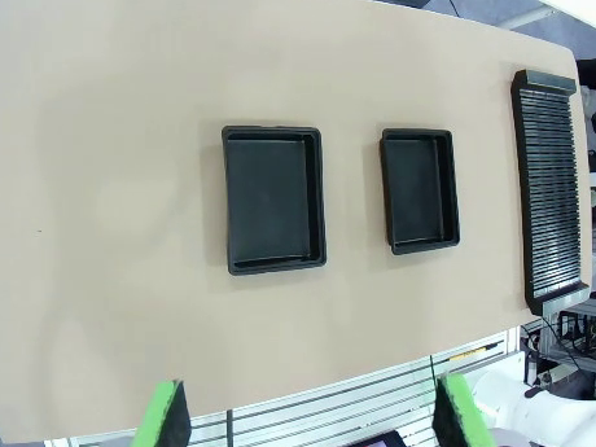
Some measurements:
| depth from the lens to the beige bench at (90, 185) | 0.541 m. |
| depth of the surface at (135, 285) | 0.566 m. |
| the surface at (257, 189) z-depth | 0.627 m. |
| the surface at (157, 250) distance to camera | 0.577 m. |
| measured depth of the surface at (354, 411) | 0.859 m. |
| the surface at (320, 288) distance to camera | 0.671 m. |
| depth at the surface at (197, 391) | 0.598 m. |
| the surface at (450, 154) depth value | 0.731 m. |
